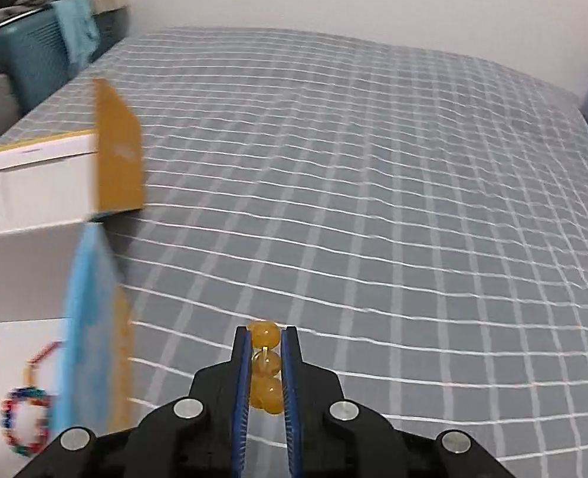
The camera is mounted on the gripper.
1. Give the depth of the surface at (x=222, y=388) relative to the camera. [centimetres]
8.1 centimetres
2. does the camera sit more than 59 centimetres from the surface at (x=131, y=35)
Yes
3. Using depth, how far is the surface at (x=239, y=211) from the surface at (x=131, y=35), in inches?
40.8 inches
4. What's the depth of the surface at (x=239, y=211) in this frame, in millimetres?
448 millimetres
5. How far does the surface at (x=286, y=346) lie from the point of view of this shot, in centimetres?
10.7 centimetres
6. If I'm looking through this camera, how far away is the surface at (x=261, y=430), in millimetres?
250 millimetres
